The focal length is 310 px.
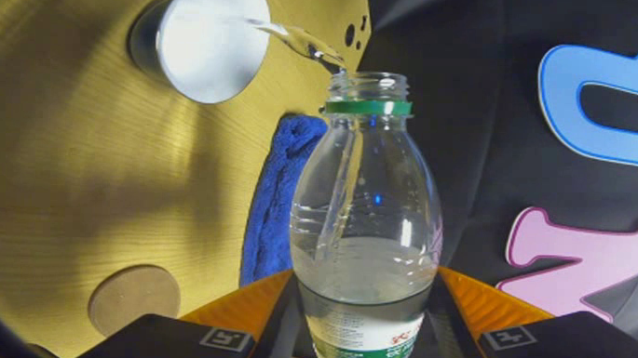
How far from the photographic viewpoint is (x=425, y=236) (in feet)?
0.339

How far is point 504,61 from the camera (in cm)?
35.2

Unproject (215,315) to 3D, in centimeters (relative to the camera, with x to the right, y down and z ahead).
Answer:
(-4.2, 6.0, 9.9)

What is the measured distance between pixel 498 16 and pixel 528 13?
5.1 cm

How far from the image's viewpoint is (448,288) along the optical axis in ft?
0.365

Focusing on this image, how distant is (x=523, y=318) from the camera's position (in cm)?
7.7

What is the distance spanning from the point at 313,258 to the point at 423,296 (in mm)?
51

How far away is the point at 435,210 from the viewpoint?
0.352 ft

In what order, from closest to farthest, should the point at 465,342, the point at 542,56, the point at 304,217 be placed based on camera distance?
the point at 465,342 → the point at 304,217 → the point at 542,56

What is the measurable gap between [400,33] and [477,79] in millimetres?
153

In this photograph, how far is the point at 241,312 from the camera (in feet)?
0.336

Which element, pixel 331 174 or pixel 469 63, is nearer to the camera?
pixel 331 174

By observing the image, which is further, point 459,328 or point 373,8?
point 373,8

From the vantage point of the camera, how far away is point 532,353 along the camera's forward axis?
5.3 cm

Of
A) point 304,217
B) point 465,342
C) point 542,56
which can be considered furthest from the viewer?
point 542,56

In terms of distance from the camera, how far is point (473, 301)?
9.7 cm

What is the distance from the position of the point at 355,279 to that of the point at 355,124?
0.064 m

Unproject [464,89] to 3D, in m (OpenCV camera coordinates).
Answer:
(0.227, -0.161, 0.409)

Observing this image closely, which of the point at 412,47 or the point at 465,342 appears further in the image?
the point at 412,47

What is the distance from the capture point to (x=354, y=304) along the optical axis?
106 millimetres

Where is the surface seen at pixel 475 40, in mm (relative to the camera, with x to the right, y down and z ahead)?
(234, -243, 362)

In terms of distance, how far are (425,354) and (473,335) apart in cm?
46.2

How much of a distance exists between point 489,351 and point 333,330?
71 mm
